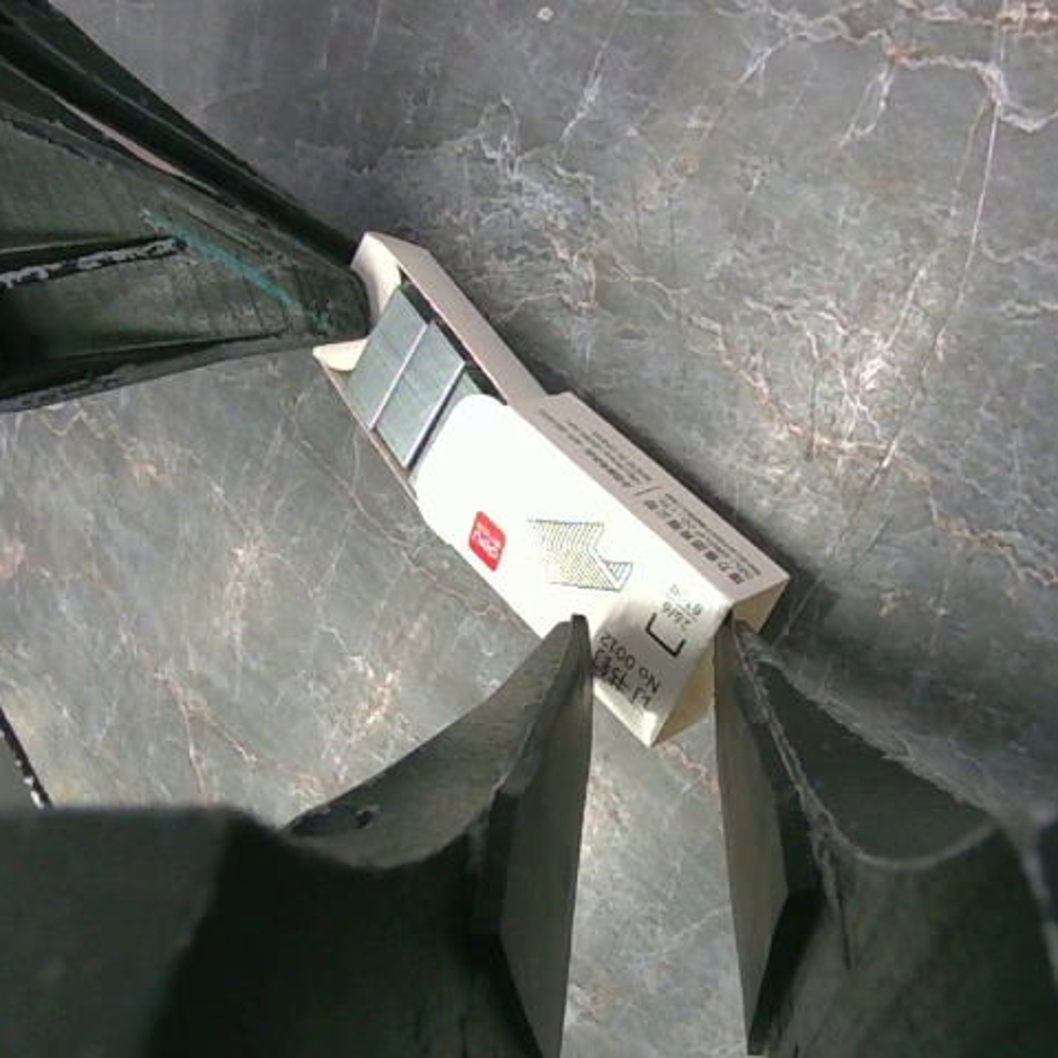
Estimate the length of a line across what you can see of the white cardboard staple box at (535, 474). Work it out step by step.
Real span: about 3.5 cm
Edges: (464, 555), (592, 410)
Span in pixels = sqrt((592 - 464)^2 + (555 - 410)^2) = 193 px
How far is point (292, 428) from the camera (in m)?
0.226
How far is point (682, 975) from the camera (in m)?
0.171
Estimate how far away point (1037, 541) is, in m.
0.129
